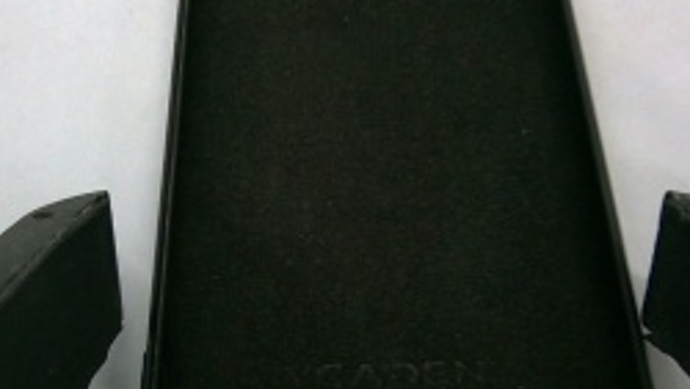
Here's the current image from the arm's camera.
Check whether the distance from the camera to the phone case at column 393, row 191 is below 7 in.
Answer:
Yep
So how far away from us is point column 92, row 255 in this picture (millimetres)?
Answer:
Roughly 81 mm.
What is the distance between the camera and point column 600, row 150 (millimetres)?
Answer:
I'd estimate 117 mm.
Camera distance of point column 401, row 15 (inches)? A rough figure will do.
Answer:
5 in, roughly.
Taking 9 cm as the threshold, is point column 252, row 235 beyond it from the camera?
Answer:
Yep
